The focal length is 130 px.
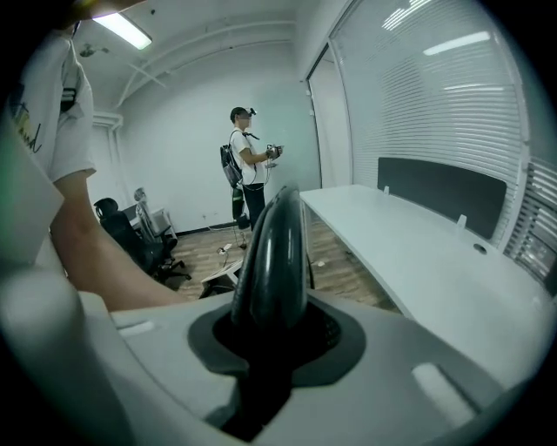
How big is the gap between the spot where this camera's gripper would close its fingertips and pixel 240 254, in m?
1.695

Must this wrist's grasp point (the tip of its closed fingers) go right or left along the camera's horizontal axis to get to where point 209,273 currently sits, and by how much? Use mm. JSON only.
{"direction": "left", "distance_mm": 854}

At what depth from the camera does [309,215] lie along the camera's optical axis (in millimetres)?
1117

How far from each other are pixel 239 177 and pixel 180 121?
1.981 meters

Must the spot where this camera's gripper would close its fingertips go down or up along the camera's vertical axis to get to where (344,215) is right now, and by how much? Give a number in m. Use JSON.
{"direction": "up", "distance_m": 0.095}

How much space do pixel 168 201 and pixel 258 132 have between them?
7.073ft

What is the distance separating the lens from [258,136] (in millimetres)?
1885

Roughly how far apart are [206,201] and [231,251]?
116.9 cm

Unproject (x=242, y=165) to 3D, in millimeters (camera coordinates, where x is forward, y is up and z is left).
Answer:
(1138, 555, 356)

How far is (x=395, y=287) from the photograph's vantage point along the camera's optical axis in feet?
0.734

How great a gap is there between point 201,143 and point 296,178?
1.772 m

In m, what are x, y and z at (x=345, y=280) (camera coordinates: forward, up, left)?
(1.083, -0.511, -0.594)

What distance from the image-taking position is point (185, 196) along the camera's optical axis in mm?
2152

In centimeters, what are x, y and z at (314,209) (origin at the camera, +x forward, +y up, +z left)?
(73.0, 8.5, -19.4)

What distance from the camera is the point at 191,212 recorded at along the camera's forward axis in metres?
2.291

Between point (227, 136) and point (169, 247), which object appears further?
point (227, 136)

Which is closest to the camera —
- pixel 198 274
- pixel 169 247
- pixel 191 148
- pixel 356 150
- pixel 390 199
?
pixel 390 199

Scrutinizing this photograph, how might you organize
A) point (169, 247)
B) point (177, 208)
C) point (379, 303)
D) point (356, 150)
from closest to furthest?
point (379, 303) → point (356, 150) → point (169, 247) → point (177, 208)

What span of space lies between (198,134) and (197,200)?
1.195 metres

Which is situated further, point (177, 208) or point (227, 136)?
point (177, 208)

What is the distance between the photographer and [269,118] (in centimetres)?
176.7

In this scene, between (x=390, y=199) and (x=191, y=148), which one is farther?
(x=191, y=148)

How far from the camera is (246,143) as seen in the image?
107.6 centimetres

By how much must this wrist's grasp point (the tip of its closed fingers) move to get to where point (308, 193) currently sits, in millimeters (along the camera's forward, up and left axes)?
(915, 299, -232)

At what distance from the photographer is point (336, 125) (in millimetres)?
1201

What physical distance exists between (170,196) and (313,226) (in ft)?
9.053

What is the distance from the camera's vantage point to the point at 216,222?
2.433m
